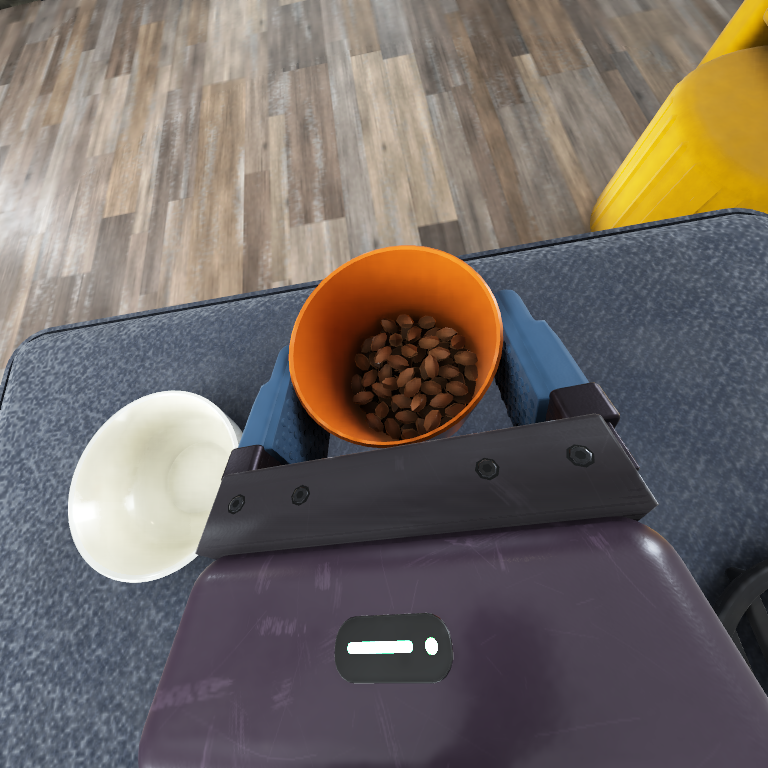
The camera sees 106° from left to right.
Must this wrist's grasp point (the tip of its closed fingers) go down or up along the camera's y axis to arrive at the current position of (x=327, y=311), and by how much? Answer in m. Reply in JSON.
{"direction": "up", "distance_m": 0.018}

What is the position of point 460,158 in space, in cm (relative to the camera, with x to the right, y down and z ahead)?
(24.3, -71.5, 90.6)

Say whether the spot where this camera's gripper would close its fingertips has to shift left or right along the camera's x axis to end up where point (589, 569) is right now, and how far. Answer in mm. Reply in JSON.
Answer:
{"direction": "right", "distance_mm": 25}

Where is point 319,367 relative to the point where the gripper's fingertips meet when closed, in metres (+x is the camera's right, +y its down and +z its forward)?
(-0.036, 0.007, 0.001)

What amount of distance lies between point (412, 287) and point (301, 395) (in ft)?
0.237

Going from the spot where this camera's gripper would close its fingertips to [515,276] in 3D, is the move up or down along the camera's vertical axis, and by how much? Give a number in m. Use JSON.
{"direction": "up", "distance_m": 0.084}

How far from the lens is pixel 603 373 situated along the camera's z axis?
0.230m

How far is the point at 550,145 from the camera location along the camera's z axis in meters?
0.886

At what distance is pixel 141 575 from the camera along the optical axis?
0.173 m

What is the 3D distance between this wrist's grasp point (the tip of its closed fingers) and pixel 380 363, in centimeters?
2.7

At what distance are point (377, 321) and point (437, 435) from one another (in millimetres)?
86

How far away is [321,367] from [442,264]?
2.69 inches

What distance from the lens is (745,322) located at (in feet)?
0.755

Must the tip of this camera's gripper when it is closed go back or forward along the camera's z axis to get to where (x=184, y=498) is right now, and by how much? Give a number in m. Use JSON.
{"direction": "forward", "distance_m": 0.096}

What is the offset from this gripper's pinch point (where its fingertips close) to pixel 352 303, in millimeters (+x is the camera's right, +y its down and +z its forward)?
(-22, -24, 6)

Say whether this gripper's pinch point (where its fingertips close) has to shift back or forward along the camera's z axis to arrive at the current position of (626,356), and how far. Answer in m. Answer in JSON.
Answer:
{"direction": "forward", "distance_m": 0.101}

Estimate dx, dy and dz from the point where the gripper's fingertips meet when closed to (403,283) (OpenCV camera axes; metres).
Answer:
(0.002, -0.032, 0.002)

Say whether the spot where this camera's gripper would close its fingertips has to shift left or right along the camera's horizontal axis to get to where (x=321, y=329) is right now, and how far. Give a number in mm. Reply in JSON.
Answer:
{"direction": "left", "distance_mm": 35}

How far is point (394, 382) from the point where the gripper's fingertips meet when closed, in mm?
22

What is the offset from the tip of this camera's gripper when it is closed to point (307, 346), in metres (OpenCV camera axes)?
(-0.039, -0.002, -0.008)
